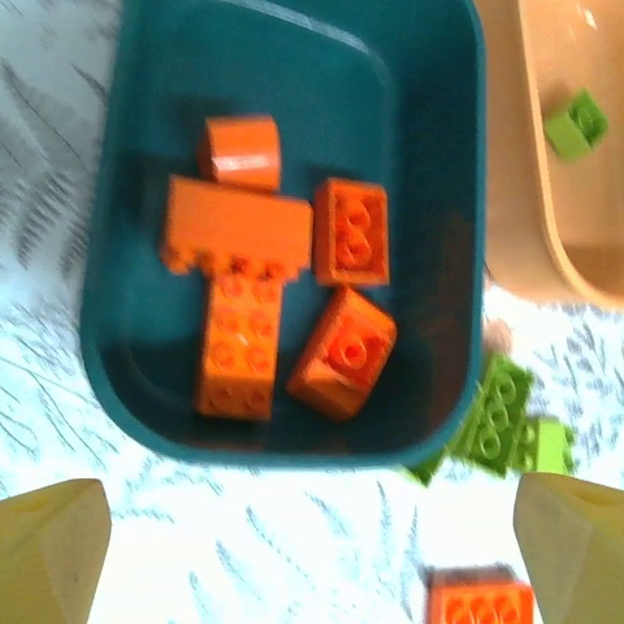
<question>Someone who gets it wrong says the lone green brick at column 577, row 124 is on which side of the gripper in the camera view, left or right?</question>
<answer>Left.</answer>
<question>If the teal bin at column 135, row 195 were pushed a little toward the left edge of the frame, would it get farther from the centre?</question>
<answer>Yes.</answer>
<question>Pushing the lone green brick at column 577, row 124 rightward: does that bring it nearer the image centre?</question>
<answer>No.</answer>
